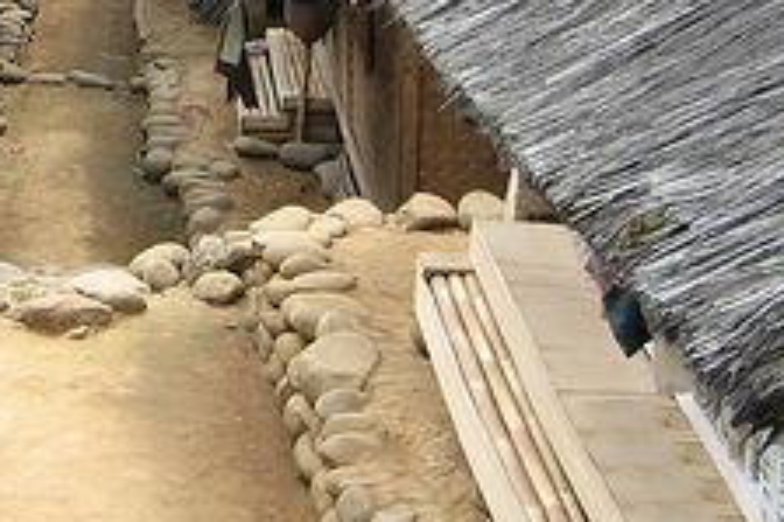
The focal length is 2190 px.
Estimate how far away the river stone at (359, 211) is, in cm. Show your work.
Edges: (338, 200), (378, 228)
True size ~ 24.9 cm
Size in pixels = sqrt((378 - 338)**2 + (228 - 200)**2) = 49 px
Depth = focal length * true size / size in pixels = 2190 * 24.9 / 49 = 1112.9 cm
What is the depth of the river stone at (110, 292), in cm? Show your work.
Edges: (77, 273), (146, 307)
True size ~ 38.5 cm
Size in pixels = sqrt((146 - 77)**2 + (307 - 273)**2) = 77 px
Depth = focal length * true size / size in pixels = 2190 * 38.5 / 77 = 1095.0 cm
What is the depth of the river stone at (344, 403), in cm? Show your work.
Edges: (314, 409), (367, 395)
True size ~ 23.2 cm
Size in pixels = sqrt((367 - 314)**2 + (409 - 395)**2) = 55 px
Depth = focal length * true size / size in pixels = 2190 * 23.2 / 55 = 923.8 cm
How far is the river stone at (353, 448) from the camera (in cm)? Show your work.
Edges: (318, 453), (381, 443)
True size ~ 25.7 cm
Size in pixels = sqrt((381 - 318)**2 + (453 - 443)**2) = 64 px
Depth = focal length * true size / size in pixels = 2190 * 25.7 / 64 = 879.4 cm
